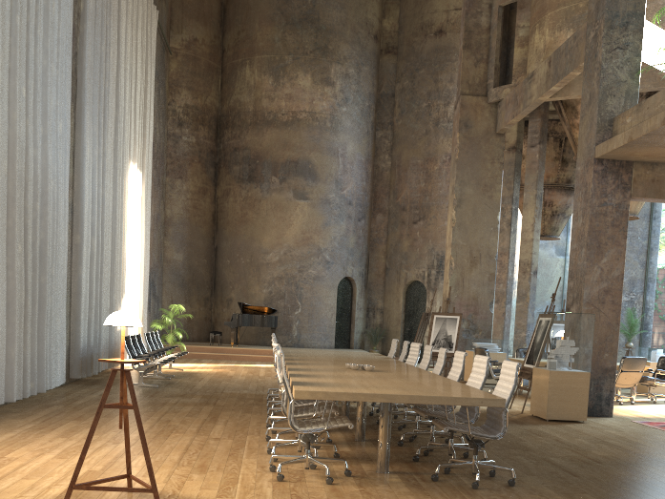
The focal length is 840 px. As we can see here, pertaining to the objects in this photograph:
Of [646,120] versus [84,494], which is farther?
[646,120]

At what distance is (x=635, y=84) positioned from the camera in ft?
42.5

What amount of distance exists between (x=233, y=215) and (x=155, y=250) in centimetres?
347

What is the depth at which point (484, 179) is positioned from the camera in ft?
65.0

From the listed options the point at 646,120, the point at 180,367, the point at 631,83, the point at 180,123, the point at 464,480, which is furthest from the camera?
the point at 180,123

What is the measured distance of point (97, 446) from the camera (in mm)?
7688

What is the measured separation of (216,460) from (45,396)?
5404 millimetres

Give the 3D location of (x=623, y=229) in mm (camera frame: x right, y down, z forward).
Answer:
(4366, -289, 12780)

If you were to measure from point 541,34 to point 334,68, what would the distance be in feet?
32.8

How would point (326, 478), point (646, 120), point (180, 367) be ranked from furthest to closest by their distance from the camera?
point (180, 367) > point (646, 120) > point (326, 478)

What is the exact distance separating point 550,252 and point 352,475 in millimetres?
22853

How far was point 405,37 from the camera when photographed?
28.1m

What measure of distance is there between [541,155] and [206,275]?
1202cm

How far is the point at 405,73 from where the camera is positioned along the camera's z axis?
27.9 metres

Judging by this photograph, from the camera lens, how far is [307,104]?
26.2m

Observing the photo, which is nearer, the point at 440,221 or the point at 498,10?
the point at 498,10

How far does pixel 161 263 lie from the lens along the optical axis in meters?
25.4

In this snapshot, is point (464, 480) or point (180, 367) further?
point (180, 367)

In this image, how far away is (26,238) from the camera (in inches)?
428

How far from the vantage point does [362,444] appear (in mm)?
8596

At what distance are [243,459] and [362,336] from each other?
20074mm

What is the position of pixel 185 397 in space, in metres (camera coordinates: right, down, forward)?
(-2.22, 2.21, 12.49)

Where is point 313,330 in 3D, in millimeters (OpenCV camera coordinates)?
(-589, 2483, 25796)
